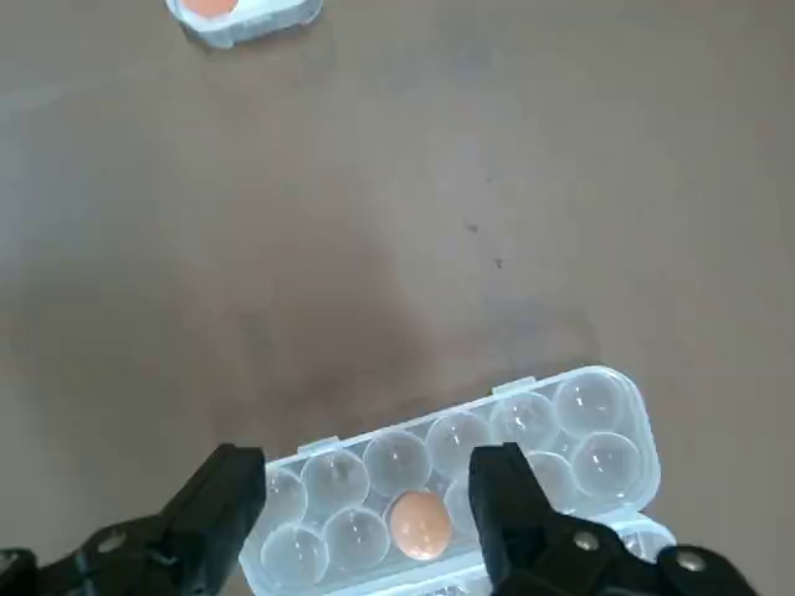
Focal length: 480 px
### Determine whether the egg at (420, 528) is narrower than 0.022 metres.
No.

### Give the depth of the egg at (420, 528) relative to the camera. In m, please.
0.33 metres.

